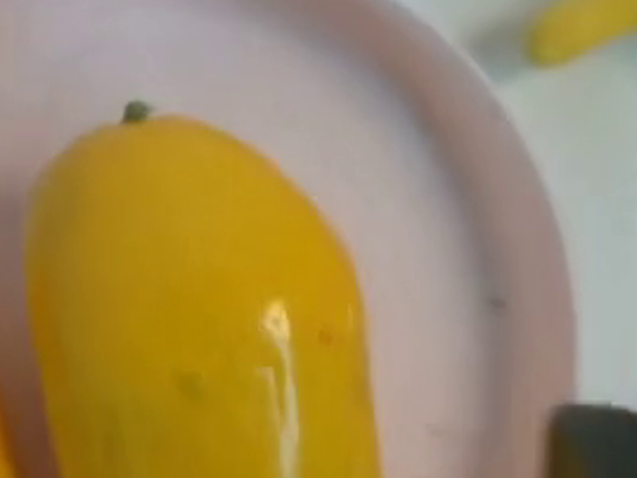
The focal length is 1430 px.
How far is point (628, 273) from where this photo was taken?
31.7 centimetres

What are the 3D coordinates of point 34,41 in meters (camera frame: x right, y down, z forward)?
(-0.065, -0.045, 0.323)

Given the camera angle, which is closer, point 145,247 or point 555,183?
point 145,247

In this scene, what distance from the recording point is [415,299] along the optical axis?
0.315 m

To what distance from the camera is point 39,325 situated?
0.897ft

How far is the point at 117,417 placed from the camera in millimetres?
261

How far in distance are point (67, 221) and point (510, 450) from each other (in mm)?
107

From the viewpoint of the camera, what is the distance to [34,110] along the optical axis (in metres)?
0.325

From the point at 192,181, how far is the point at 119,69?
2.68 inches

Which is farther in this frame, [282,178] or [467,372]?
[467,372]

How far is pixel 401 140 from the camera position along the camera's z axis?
1.040 feet

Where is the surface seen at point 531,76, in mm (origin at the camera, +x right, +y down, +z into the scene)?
(47, -36, 321)

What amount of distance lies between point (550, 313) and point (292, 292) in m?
0.072

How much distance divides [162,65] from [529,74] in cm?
8.1

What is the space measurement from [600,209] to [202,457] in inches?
4.37

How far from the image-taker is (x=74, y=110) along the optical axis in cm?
32.4

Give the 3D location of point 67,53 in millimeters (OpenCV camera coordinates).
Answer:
(-57, -43, 324)

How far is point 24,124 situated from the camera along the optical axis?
1.068 feet

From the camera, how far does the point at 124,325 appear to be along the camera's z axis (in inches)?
10.17

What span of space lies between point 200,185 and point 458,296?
7.5cm
